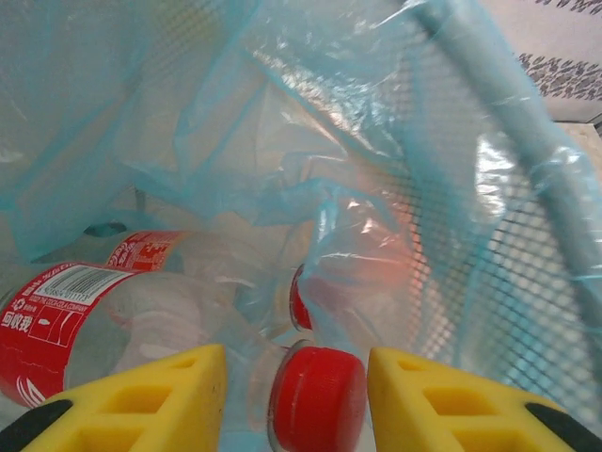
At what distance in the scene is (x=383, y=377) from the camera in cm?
8.0

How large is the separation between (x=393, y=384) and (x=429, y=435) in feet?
0.056

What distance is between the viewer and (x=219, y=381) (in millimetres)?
86

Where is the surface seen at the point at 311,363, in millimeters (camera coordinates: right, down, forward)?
(5, 35, 98)

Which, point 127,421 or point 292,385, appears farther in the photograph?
point 292,385

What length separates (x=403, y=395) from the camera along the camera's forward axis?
6.8cm

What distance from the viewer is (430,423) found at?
59mm

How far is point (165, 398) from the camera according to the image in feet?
0.232

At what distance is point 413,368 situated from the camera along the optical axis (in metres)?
0.080

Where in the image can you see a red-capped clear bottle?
(317,400)

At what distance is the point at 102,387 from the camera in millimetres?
68

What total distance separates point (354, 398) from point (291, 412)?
0.018m

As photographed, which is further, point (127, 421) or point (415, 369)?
point (415, 369)

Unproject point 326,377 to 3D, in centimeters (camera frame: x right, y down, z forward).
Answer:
(0.8, 3.8, 9.4)

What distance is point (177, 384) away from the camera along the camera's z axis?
7.0 centimetres

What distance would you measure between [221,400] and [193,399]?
2.5cm
